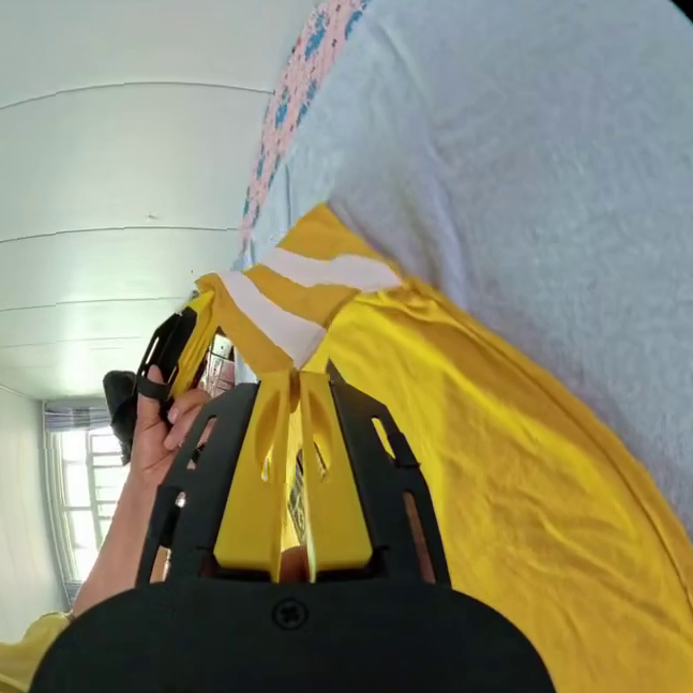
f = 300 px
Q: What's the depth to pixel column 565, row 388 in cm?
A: Close to 11.9 centimetres.
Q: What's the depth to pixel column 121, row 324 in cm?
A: Close to 154.4 centimetres.
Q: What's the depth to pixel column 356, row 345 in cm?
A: Close to 27.9 centimetres.
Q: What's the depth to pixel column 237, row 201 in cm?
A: Close to 96.7 centimetres.
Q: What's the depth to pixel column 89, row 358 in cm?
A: Close to 187.3 centimetres.
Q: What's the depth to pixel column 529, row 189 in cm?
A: Close to 13.5 centimetres.
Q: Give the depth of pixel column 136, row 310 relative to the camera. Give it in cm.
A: Maybe 146.0 centimetres.
